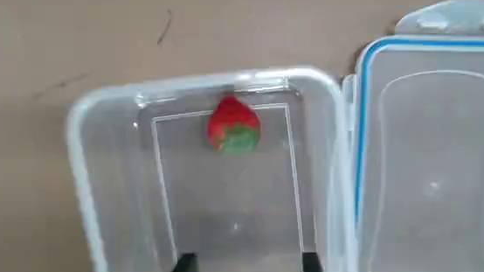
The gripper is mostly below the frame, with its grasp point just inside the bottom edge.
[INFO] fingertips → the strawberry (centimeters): 7.6
